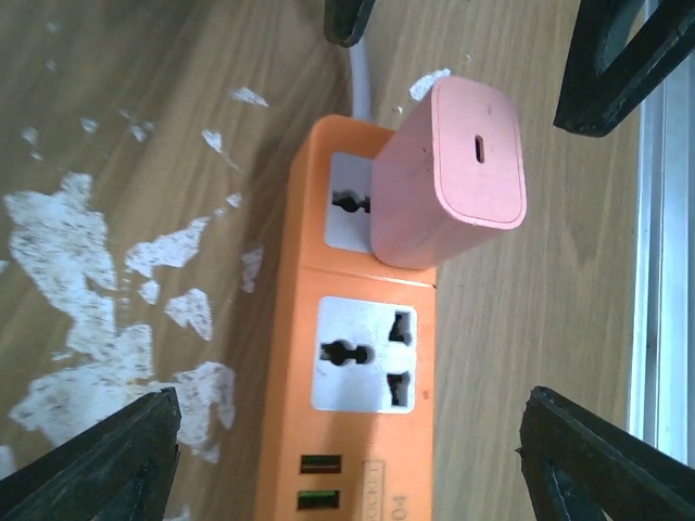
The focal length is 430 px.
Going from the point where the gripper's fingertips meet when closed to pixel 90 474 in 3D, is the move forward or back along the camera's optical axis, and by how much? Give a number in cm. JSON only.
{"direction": "back", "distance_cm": 3.1}

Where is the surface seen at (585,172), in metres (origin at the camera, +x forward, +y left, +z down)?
(0.226, -0.128, -0.050)

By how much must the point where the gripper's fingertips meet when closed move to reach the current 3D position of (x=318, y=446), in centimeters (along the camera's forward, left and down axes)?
(2.6, 0.9, 1.8)

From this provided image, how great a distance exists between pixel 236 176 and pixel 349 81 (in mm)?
69

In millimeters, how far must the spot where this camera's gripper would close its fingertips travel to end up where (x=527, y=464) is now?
39

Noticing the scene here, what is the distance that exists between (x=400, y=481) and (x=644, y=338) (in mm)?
165

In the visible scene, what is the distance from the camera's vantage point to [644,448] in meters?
0.067

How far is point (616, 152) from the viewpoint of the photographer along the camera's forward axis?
9.34 inches

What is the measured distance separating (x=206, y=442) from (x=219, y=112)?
0.121 m

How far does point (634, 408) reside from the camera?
20.4 centimetres

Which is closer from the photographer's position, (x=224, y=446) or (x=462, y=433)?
(x=224, y=446)

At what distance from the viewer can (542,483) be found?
8.3 cm

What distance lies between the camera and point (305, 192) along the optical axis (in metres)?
0.137

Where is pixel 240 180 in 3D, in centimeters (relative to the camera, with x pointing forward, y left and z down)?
(16.2, 4.0, -3.2)

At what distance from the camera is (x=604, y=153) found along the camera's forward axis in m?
0.234

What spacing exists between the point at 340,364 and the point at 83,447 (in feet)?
0.244

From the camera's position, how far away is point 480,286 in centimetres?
18.8

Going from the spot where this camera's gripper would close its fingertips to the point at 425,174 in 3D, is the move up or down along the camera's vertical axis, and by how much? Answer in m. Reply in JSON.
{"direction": "up", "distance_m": 0.057}

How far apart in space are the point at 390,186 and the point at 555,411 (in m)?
0.075

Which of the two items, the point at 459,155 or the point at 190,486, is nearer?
the point at 459,155

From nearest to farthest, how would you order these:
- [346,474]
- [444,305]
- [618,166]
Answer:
[346,474]
[444,305]
[618,166]

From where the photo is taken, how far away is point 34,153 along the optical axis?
0.141 meters

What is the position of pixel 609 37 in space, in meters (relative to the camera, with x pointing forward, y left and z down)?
(0.112, -0.070, -0.061)

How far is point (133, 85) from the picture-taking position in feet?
0.513

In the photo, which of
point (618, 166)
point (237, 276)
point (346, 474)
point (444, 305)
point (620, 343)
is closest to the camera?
point (346, 474)

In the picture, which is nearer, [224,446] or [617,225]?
[224,446]

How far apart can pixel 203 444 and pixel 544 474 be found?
0.344 ft
